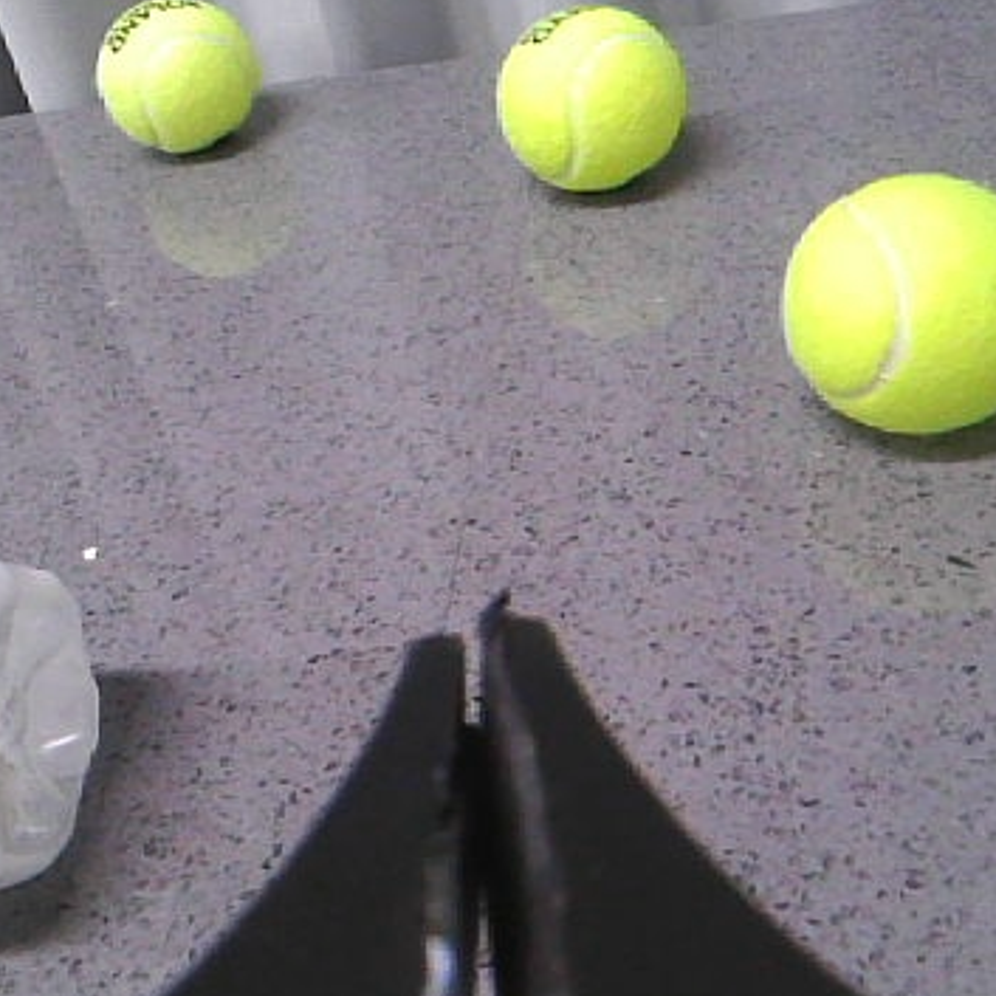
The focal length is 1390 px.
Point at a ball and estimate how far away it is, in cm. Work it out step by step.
Position in the image: (921, 306)
Endpoints: (922, 176), (922, 433)
Apparent size = 433 - 176 = 257 px
Actual size ≈ 6.4 cm
Depth = focal length · actual size / apparent size = 1390 · 6.4 / 257 = 34.6 cm
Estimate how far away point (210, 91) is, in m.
0.586
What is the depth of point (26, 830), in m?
0.282
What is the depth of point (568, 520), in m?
0.366
